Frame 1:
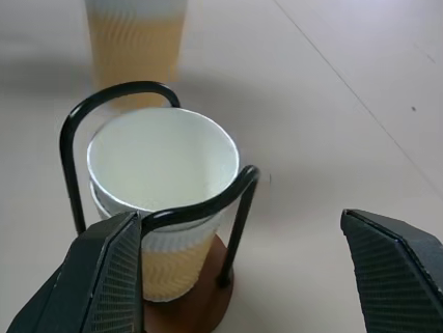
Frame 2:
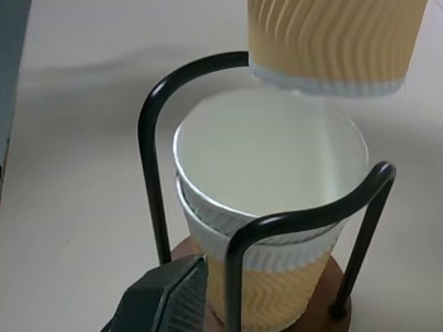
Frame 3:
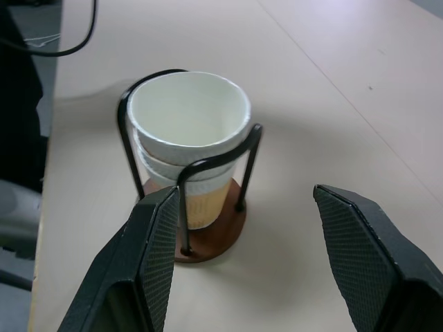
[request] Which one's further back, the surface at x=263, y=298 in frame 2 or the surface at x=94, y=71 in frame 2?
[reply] The surface at x=94, y=71 in frame 2 is further away.
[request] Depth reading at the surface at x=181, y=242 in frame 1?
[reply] I'd estimate 7.3 in.
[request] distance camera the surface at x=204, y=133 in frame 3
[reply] It's about 8.1 in away.
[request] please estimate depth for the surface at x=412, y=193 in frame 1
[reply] Looks like 14.2 in.
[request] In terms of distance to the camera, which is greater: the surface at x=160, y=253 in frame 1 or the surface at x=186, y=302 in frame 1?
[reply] The surface at x=186, y=302 in frame 1.
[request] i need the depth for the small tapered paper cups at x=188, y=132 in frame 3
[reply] Estimated at 8.0 in.
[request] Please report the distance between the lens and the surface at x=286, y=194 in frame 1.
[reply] About 13.2 in from the camera.
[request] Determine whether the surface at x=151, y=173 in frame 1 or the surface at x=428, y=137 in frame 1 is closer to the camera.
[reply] The surface at x=151, y=173 in frame 1 is the nearer one.
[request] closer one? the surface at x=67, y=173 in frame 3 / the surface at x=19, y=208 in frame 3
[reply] The surface at x=67, y=173 in frame 3 is nearer.
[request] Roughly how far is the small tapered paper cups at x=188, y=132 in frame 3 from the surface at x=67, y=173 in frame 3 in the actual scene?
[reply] ~6.2 in
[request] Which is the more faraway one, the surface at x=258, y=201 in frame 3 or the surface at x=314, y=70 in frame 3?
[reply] That would be the surface at x=314, y=70 in frame 3.
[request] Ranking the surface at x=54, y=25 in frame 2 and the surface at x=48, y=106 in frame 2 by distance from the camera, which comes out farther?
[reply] That would be the surface at x=54, y=25 in frame 2.
